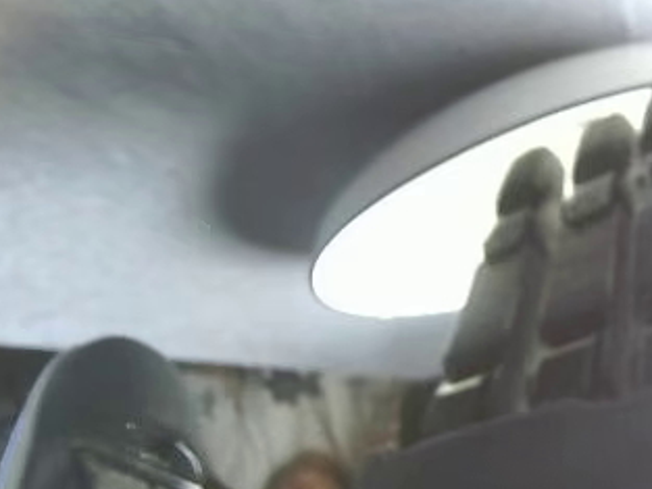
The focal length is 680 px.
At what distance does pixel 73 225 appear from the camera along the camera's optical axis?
235mm

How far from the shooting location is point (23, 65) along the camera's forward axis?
0.522 feet

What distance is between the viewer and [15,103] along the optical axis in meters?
0.17

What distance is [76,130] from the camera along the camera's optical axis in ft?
0.61

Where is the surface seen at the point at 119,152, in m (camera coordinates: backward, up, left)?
(-0.199, 0.023, 0.051)

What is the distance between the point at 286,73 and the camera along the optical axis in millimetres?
180

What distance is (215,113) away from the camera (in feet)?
0.63

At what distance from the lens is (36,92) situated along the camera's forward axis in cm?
16.9

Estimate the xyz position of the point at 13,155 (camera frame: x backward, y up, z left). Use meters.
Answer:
(-0.191, 0.021, 0.073)

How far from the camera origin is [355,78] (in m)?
0.19

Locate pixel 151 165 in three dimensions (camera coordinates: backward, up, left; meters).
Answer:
(-0.209, 0.021, 0.046)

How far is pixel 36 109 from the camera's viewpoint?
17.4 centimetres
